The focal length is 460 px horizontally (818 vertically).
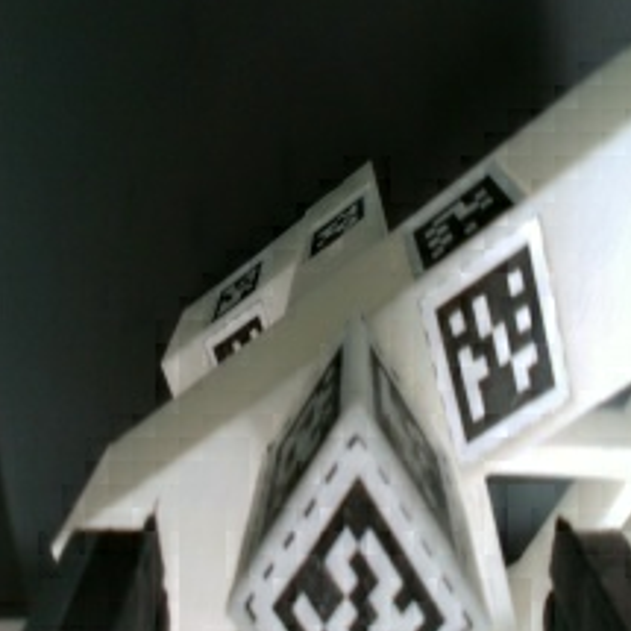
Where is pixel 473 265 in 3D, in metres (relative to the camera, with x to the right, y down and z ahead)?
(0.033, -0.006, 0.097)

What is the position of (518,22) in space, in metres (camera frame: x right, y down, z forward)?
(0.079, -0.064, 0.179)

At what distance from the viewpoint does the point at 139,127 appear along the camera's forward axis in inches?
7.72

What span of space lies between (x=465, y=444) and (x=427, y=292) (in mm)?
23

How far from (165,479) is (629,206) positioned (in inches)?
4.17

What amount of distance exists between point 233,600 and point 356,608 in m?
0.020

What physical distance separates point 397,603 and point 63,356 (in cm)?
19.4

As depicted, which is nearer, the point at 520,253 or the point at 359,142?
the point at 520,253

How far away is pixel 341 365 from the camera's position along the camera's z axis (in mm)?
87

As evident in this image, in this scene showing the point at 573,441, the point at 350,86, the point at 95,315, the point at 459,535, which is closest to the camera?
the point at 459,535

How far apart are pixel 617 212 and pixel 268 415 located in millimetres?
77

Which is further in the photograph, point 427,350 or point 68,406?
point 68,406

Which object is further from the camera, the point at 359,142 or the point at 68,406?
the point at 68,406

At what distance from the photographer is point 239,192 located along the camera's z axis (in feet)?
0.651

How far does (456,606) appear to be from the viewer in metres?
0.074

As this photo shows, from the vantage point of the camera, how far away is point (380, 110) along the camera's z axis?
0.188 meters

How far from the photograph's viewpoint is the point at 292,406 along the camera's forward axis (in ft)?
0.343

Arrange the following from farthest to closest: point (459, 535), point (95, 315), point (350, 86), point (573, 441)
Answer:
point (95, 315) → point (350, 86) → point (573, 441) → point (459, 535)

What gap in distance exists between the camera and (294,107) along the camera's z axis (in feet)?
0.625

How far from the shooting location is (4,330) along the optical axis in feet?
0.714

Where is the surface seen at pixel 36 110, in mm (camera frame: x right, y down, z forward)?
(-117, -49, 197)

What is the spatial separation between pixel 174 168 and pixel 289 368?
0.374 ft

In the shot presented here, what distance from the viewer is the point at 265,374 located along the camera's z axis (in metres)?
0.111
